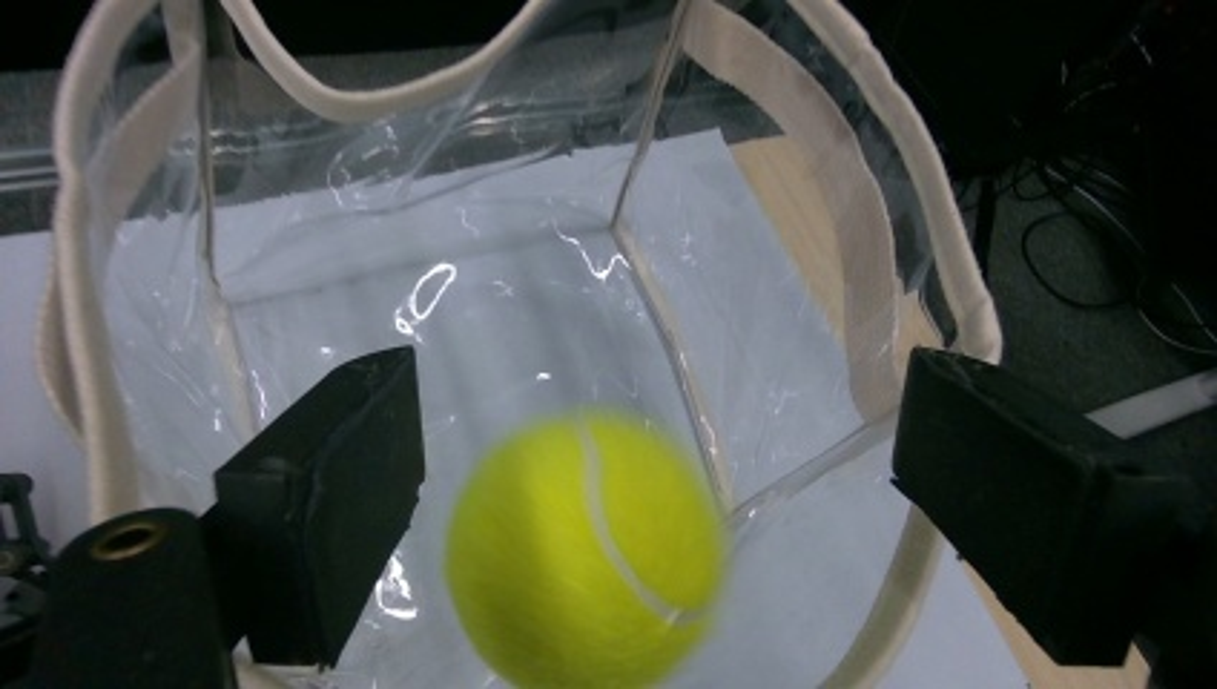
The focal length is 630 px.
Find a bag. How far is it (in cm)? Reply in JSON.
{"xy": [618, 205], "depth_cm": 38.2}
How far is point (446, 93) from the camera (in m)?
0.19
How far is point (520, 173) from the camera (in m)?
0.41
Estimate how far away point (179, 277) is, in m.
0.34
